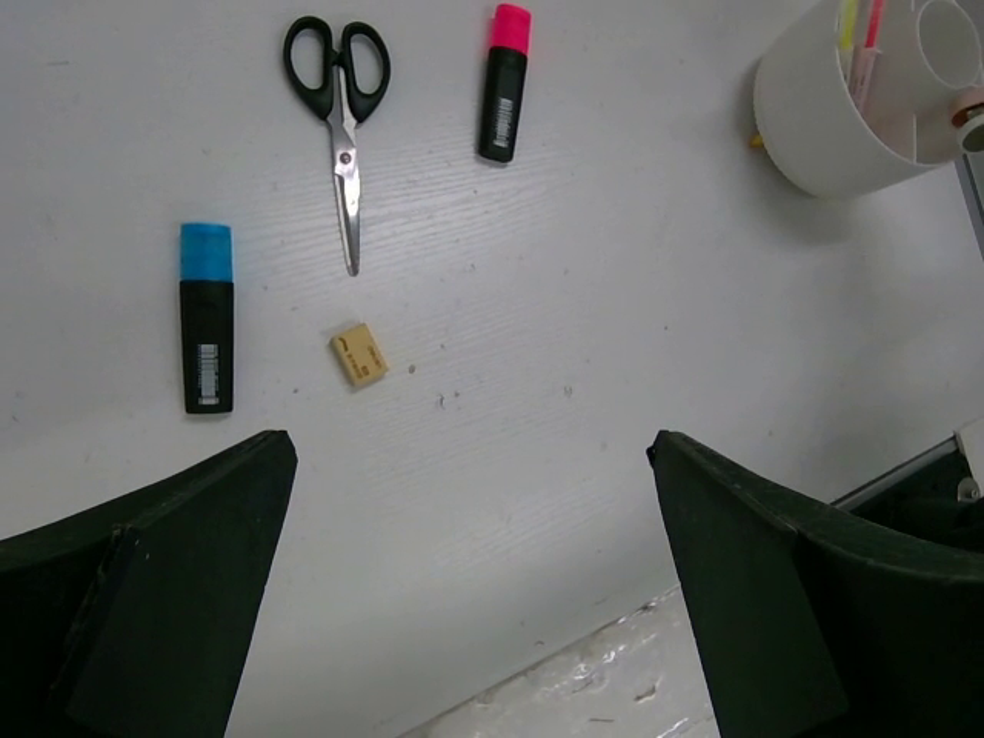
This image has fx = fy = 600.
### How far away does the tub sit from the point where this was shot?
Approximately 412 millimetres

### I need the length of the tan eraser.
Approximately 36 millimetres

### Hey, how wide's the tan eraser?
Approximately 24 millimetres

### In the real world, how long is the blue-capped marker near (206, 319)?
Approximately 104 millimetres

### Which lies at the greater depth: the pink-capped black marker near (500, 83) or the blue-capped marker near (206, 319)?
The pink-capped black marker

